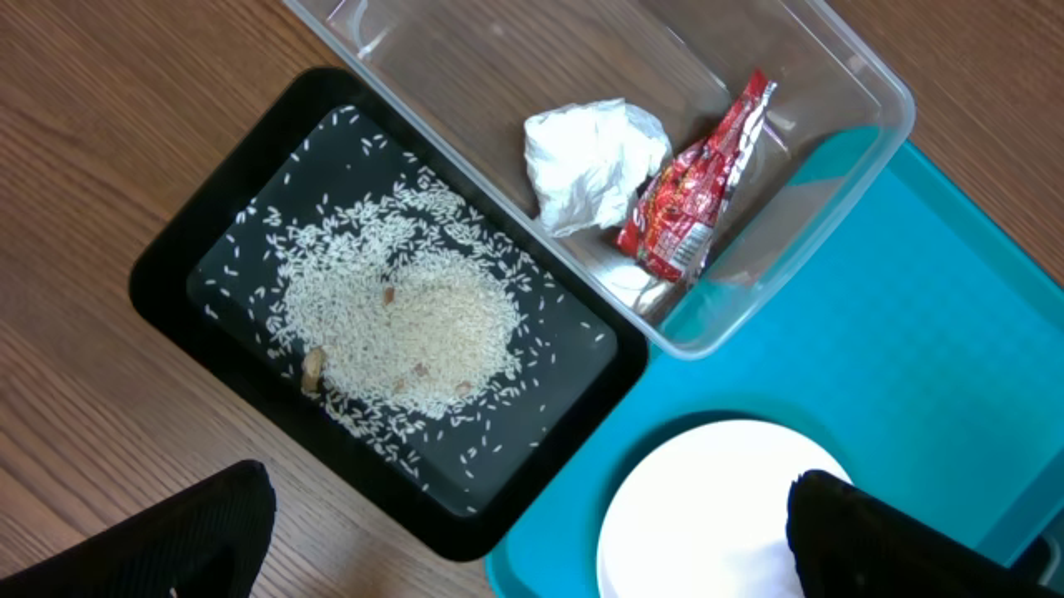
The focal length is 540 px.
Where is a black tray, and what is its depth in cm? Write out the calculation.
Position in the image: (459, 515)
Edge pixels: (218, 170), (559, 466)
Size in pixels = √((559 - 218)² + (466 - 170)²) = 452 px
True size ≈ 27.8 cm
Distance = focal length × true size / size in pixels = 540 × 27.8 / 452 = 33.2 cm
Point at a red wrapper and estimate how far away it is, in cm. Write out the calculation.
Position in the image: (667, 233)
Edge pixels: (650, 271), (735, 102)
Size in pixels = √((735 - 650)² + (271 - 102)²) = 189 px
True size ≈ 11.4 cm
Distance = focal length × true size / size in pixels = 540 × 11.4 / 189 = 32.6 cm
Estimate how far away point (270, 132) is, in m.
0.326
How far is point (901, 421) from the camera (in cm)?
38.4
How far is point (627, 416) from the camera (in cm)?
36.9
